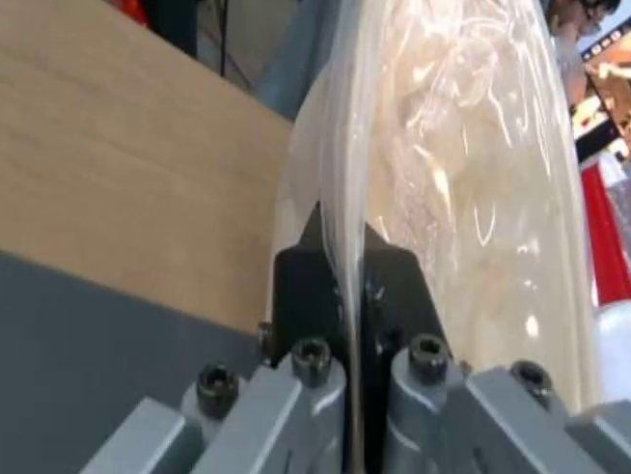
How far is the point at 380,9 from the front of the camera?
126mm

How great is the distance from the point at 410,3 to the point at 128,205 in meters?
0.33

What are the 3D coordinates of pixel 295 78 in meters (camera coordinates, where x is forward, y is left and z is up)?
(1.277, 0.055, 0.323)

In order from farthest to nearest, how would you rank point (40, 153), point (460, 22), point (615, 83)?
1. point (615, 83)
2. point (40, 153)
3. point (460, 22)

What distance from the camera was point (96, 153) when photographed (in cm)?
41.8

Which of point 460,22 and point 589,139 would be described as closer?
point 460,22

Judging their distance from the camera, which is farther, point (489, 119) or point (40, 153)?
point (40, 153)

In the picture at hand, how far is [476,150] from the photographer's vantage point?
18.2 centimetres

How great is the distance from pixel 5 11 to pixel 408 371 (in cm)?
47.8

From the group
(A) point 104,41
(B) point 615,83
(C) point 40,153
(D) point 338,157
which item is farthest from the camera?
(B) point 615,83

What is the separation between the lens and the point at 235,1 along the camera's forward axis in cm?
240.8

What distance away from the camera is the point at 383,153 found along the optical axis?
17.4 cm

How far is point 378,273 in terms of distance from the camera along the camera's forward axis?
119 millimetres

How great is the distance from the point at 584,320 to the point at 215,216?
1.219 ft

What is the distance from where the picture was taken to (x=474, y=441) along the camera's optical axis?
3.24 inches

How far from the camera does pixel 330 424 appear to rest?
0.09m

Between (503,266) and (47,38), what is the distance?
0.44m

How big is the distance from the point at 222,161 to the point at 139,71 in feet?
0.38

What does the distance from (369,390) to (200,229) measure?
380mm

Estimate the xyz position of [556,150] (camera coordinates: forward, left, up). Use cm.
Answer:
(18.0, -9.0, 2.4)

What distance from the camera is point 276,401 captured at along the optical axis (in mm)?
83

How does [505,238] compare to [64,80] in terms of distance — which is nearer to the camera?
[505,238]

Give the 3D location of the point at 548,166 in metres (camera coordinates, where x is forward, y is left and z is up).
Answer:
(0.180, -0.088, 0.020)
